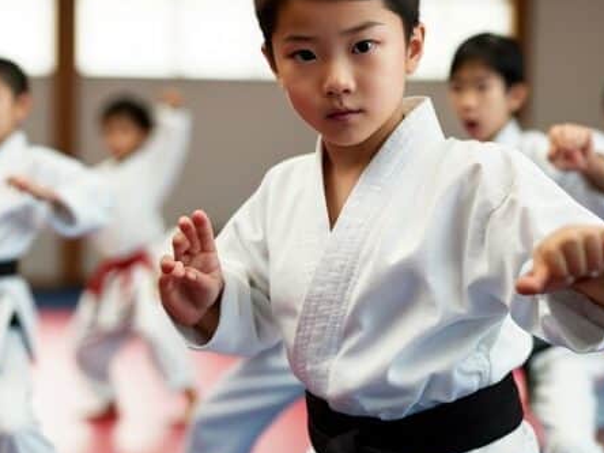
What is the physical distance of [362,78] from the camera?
2.10m

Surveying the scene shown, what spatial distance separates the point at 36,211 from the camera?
424 centimetres

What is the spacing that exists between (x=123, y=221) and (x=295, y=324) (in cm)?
510

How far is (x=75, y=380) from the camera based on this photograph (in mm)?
8148

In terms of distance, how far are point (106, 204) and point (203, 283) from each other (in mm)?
2131

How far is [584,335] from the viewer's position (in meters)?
1.91

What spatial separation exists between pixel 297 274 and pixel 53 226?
2077 mm

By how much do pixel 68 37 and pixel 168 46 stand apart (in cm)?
92

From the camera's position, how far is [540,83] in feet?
46.5

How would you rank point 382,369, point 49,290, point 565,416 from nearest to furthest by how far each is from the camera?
point 382,369, point 565,416, point 49,290

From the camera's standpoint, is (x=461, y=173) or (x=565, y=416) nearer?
(x=461, y=173)

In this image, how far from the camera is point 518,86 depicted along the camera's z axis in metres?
4.27

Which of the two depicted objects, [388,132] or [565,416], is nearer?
[388,132]

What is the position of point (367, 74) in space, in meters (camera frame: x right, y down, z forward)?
(0.09, -0.21, 2.11)

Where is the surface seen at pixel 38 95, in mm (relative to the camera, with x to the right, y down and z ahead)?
(-2226, -1108, 12814)

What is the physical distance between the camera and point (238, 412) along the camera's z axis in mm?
4058

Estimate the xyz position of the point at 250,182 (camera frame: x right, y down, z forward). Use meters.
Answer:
(-0.45, -0.38, 13.43)

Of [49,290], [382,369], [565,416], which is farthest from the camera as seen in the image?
[49,290]

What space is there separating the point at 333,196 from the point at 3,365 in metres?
2.11

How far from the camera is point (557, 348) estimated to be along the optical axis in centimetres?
412

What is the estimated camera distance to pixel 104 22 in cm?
1296

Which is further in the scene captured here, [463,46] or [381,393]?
[463,46]

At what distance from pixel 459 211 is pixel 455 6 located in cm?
1192
